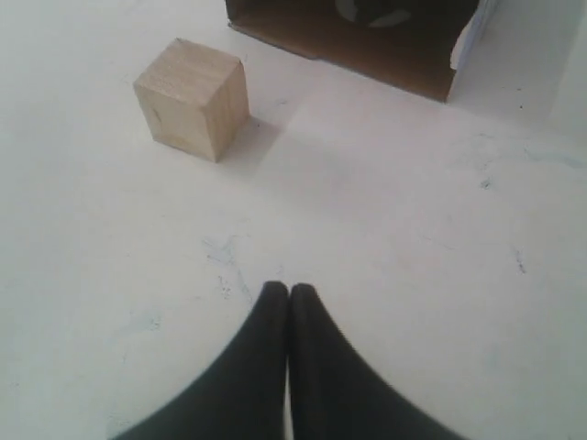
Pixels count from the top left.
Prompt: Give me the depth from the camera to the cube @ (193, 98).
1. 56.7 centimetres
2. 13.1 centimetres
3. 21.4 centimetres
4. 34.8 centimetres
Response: 4

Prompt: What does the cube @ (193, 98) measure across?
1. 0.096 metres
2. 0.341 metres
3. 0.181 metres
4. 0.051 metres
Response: 1

